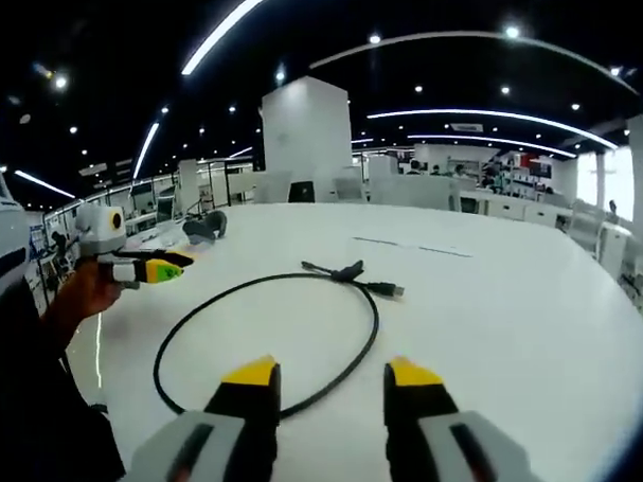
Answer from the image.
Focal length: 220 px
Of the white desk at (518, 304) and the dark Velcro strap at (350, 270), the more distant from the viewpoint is the dark Velcro strap.
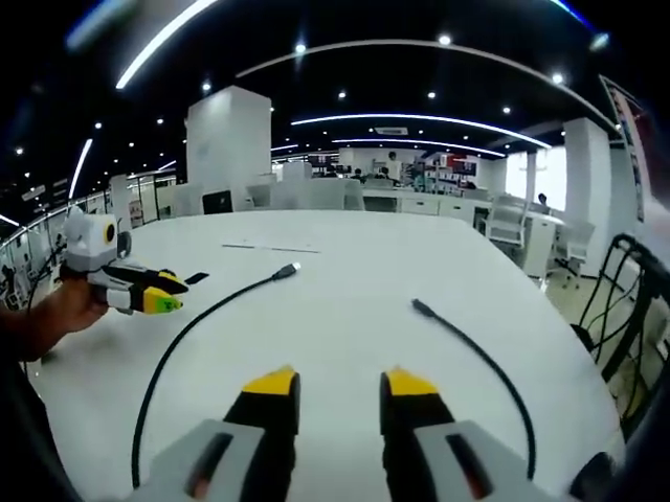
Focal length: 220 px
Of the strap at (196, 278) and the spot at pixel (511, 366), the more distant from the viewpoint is the strap at (196, 278).
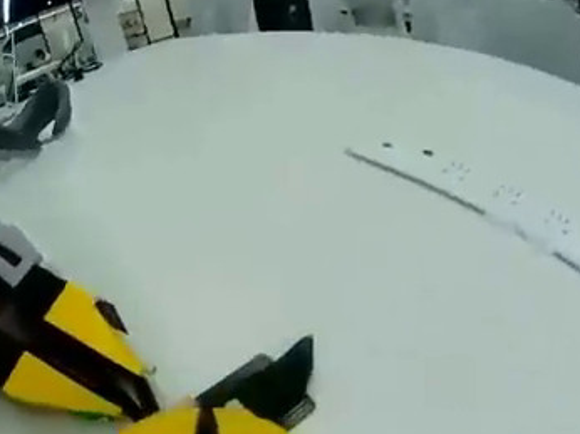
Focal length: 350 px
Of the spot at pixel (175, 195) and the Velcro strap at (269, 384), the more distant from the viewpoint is the spot at pixel (175, 195).
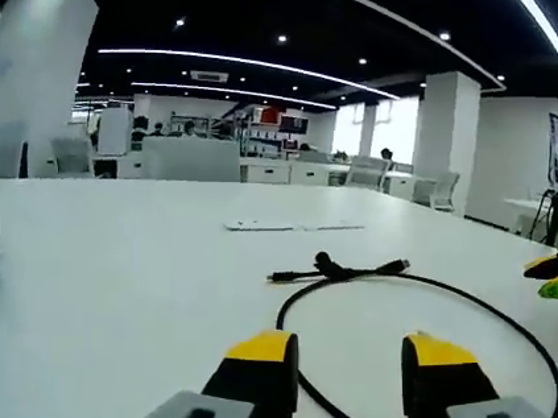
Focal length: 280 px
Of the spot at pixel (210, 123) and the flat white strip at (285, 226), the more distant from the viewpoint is the spot at pixel (210, 123).
